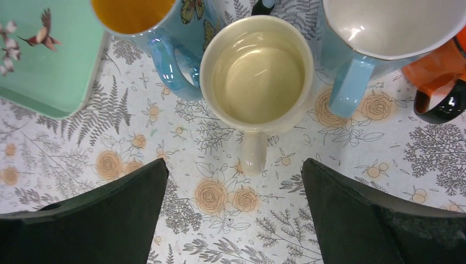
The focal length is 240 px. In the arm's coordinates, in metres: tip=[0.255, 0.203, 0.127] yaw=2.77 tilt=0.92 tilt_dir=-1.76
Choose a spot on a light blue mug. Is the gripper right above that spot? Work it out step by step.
Light blue mug: at (381, 34)
Going straight down, the gripper lands at: (248, 157)
Error right in the image: about 0.123 m
Error up in the image: about 0.120 m
Image right, in the arm's axes = (cos(yaw), sin(yaw)) = (cos(2.77), sin(2.77)) = (-0.932, 0.363)
Image up, in the arm's axes = (-sin(yaw), cos(yaw)) = (-0.363, -0.932)
Move = error right * image right + error up * image up = 0.123 * (-0.932, 0.363) + 0.120 * (-0.363, -0.932) = (-0.158, -0.067) m
Target = tip + move = (0.255, 0.203) + (-0.158, -0.067) = (0.097, 0.136) m
Length of the move = sqrt((-0.158)^2 + (-0.067)^2) = 0.172 m
Lined up (within 0.02 m)? 0.172 >= 0.02, so no
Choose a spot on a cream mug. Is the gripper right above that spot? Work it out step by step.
Cream mug: at (256, 71)
Going straight down, the gripper lands at: (248, 157)
Error right in the image: about -0.004 m
Error up in the image: about 0.091 m
Image right, in the arm's axes = (cos(yaw), sin(yaw)) = (cos(2.77), sin(2.77)) = (-0.932, 0.363)
Image up, in the arm's axes = (-sin(yaw), cos(yaw)) = (-0.363, -0.932)
Move = error right * image right + error up * image up = -0.004 * (-0.932, 0.363) + 0.091 * (-0.363, -0.932) = (-0.029, -0.086) m
Target = tip + move = (0.255, 0.203) + (-0.029, -0.086) = (0.226, 0.117) m
Length of the move = sqrt((-0.029)^2 + (-0.086)^2) = 0.091 m
Lined up (within 0.02 m)? 0.091 >= 0.02, so no
